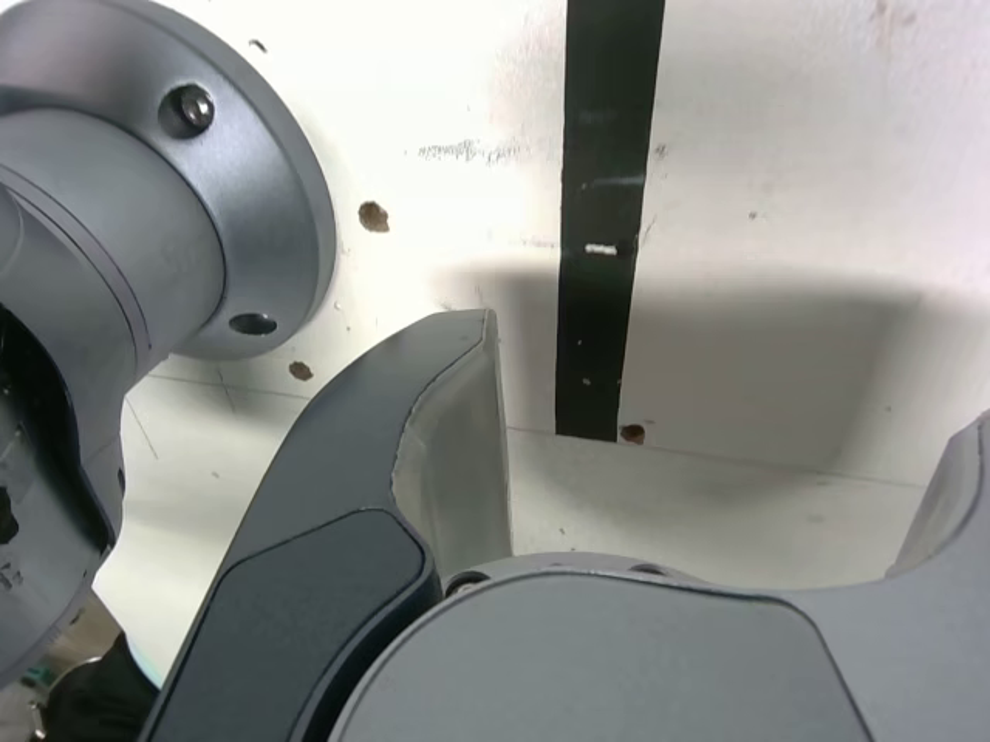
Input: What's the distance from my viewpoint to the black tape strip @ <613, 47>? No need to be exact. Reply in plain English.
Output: 129 mm from the camera.
